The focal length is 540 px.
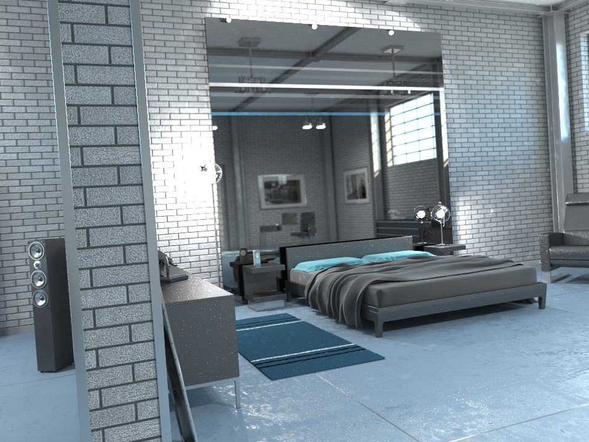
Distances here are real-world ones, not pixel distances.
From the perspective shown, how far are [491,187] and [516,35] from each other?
2418 mm

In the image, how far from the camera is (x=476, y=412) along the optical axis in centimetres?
294

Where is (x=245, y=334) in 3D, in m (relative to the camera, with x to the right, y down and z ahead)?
(-0.46, 1.06, 5.06)

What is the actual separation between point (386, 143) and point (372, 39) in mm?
1398

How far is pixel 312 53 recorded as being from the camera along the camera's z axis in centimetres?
697

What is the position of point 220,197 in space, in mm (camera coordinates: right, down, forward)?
(-891, -284, 6531)

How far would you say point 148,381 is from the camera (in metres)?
1.99

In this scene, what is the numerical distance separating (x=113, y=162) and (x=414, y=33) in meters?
6.52

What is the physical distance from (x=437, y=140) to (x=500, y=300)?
125 inches

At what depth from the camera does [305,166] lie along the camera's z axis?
6.94 meters

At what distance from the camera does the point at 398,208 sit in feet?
24.4

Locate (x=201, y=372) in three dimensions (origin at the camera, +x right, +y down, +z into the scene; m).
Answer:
(-0.54, 0.88, 3.15)

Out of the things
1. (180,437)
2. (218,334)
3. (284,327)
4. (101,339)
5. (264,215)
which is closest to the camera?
(101,339)

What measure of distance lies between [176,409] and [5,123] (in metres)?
4.46

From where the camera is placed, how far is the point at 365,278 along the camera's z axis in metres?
5.03

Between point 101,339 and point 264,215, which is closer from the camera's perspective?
point 101,339

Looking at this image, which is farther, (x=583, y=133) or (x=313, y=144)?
(x=583, y=133)

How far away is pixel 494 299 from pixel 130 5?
4267 mm

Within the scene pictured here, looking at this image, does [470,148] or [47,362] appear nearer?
[47,362]

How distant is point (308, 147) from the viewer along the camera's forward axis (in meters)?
6.95

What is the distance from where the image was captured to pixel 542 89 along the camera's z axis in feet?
28.2

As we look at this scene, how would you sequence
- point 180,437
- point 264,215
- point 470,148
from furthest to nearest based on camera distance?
point 470,148
point 264,215
point 180,437

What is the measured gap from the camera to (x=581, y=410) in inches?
113
